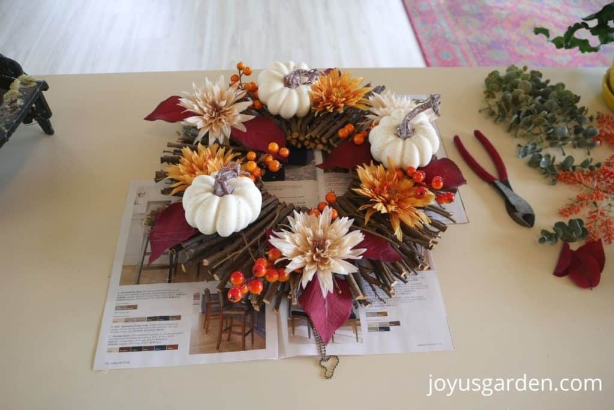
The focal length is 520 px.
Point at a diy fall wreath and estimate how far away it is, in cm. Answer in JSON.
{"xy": [288, 231], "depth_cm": 63.6}
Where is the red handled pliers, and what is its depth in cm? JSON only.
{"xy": [500, 183], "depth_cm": 79.2}
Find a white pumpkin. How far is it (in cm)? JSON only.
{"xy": [222, 206], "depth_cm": 61.3}
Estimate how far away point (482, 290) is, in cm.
69.3
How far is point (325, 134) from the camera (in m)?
0.764
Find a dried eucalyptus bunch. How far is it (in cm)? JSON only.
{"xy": [540, 118], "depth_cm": 81.8}
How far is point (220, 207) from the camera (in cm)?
61.3
